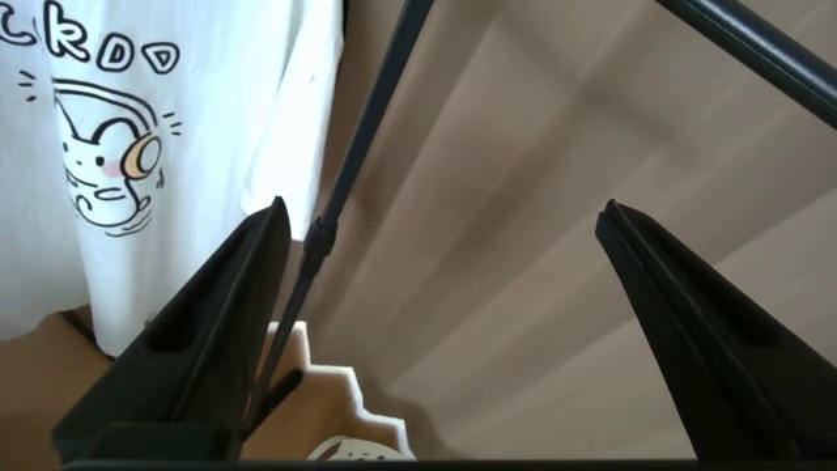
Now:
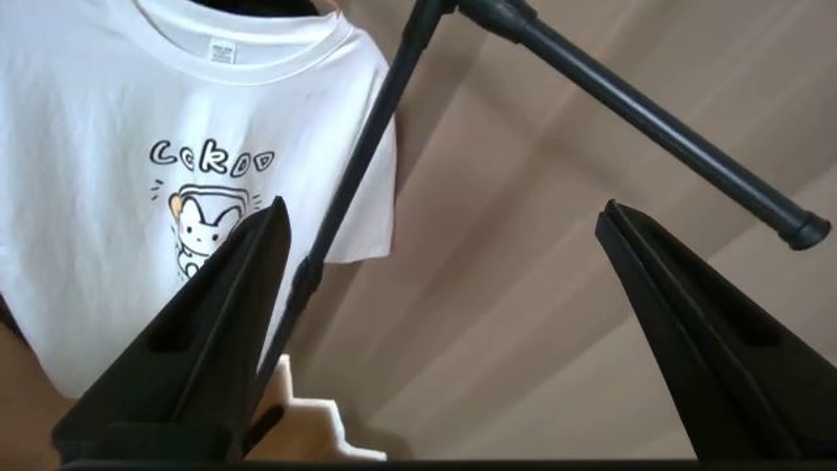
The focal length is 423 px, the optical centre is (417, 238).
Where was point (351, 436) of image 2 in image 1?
[369, 403]
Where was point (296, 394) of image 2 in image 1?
[313, 360]
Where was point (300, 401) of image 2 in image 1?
[317, 367]
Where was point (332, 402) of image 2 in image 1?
[350, 369]
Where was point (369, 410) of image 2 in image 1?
[387, 378]
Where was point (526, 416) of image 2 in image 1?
[549, 392]
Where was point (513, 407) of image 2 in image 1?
[535, 382]
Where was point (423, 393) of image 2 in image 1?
[441, 363]
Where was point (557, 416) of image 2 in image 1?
[583, 393]
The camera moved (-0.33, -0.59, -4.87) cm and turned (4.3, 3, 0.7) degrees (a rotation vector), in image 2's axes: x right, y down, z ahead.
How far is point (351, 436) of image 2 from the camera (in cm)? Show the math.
Same point in image 1: (369, 403)
Lens distortion: small
Corrected for the turn = (369, 403) rotated by (-4.3, -3, -0.7) degrees = (347, 443)
Shift in y = 443 − 436 = 7 px, too small to triangulate
Depth ≈ 120.2 cm
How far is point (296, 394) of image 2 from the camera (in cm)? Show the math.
Same point in image 1: (313, 360)
Lens distortion: small
Corrected for the turn = (313, 360) rotated by (-4.3, -3, -0.7) degrees = (288, 399)
Shift in x = 288 − 296 = -8 px, too small to triangulate
Depth ≈ 124.4 cm
